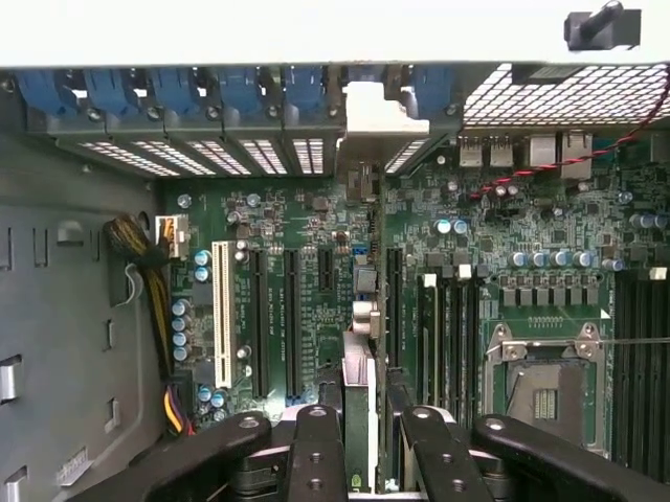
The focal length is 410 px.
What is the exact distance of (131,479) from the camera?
0.08 m

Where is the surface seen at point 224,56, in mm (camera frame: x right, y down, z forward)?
(-27, -48, 99)

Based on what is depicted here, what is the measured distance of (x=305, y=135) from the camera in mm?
150

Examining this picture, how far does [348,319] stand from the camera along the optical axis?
0.25 metres

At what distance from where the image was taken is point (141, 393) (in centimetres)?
22.6

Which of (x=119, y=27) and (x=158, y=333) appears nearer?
(x=119, y=27)

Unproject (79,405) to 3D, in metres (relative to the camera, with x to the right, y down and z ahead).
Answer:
(-0.107, 0.063, 0.171)

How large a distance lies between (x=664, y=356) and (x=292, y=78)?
28.2 centimetres

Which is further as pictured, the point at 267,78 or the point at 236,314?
the point at 236,314

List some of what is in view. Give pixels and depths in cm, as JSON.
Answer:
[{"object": "motherboard", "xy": [544, 209], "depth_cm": 25.2}, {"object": "gpu", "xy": [360, 404], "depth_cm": 13.0}]

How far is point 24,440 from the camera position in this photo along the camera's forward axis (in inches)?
5.48

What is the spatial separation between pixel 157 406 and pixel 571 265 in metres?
0.27

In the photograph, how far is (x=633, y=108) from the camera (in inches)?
7.26

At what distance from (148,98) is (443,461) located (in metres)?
0.14

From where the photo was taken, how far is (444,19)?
100 millimetres

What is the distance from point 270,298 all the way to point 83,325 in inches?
4.06

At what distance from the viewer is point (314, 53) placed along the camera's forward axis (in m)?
0.10
